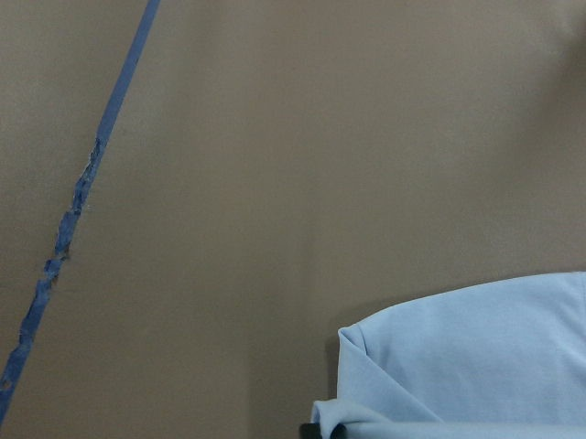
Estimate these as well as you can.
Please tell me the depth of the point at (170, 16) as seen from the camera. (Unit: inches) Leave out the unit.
13.3
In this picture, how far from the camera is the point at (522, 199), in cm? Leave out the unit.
28.6
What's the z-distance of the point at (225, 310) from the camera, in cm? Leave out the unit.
25.1
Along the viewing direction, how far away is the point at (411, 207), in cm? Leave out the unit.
28.1
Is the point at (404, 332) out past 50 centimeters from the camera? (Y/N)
N.
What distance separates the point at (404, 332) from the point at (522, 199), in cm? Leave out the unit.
12.6
